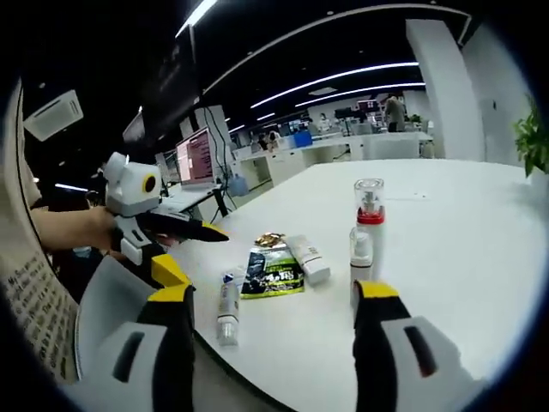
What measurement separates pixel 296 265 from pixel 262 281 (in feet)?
0.24

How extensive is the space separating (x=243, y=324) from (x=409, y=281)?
0.912 ft

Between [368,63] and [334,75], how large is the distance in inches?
39.37

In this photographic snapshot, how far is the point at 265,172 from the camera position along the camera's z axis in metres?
4.30

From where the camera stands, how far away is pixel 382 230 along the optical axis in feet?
0.66

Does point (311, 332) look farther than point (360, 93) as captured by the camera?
No

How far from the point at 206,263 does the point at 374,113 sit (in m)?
5.13

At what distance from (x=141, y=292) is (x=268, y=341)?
265mm

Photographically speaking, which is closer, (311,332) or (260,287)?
(311,332)

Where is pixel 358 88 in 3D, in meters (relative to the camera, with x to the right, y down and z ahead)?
(2.574, -3.528, 4.170)

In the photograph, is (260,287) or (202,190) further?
(202,190)

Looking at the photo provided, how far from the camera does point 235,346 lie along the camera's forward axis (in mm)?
200

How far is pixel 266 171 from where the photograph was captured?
4.30m

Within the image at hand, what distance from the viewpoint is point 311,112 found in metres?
5.02

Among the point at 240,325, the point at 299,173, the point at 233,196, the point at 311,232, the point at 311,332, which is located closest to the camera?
the point at 311,332

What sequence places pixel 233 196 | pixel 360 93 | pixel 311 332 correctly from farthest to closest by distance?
pixel 360 93
pixel 233 196
pixel 311 332

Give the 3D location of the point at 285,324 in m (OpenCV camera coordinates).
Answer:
(0.018, 0.176, 0.225)

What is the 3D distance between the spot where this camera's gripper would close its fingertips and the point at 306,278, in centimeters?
20.1

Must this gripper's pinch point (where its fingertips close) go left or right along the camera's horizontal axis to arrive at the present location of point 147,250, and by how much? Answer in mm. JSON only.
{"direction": "left", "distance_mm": 141}

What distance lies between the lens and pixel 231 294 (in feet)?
0.91

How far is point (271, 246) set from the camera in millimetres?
437

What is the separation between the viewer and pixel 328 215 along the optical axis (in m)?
0.51

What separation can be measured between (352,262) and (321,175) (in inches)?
31.80

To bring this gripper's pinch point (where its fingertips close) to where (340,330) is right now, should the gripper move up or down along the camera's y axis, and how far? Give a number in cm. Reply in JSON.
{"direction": "down", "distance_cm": 11.3}

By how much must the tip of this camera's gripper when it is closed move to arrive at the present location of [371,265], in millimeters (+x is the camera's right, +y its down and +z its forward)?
(110, 18, 61)

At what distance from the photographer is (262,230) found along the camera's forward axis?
539 mm

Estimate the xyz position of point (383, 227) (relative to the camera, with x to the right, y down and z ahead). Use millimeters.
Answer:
(141, 28, 199)
